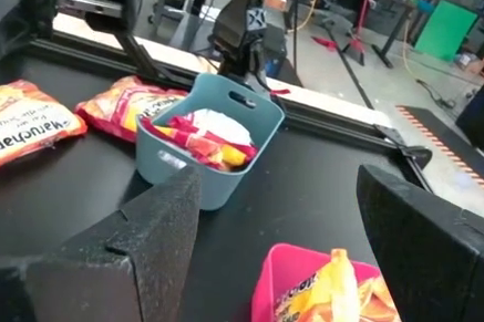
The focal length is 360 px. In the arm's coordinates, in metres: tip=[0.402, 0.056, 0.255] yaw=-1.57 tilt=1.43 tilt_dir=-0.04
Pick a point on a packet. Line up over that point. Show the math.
Packet: pixel (8, 121)
Spot straight below the gripper: below the picture
Error right in the picture ≈ -0.223 m
Error up in the picture ≈ 0.249 m
Picture right, in the arm's axes = (cos(yaw), sin(yaw)) = (cos(-1.57), sin(-1.57)) = (0.001, -1.000)
Picture up, in the arm's axes = (-sin(yaw), cos(yaw)) = (1.000, 0.001)
Move = error right × picture right + error up × picture up = -0.223 × (0.001, -1.000) + 0.249 × (1.000, 0.001) = (0.249, 0.223) m
Target = tip + move = (0.402, 0.056) + (0.249, 0.223) = (0.651, 0.279) m
Length of the move = √(0.249² + 0.223²) = 0.334 m
Lined up already (within 0.02 m)? 0.334 ≥ 0.02, so no
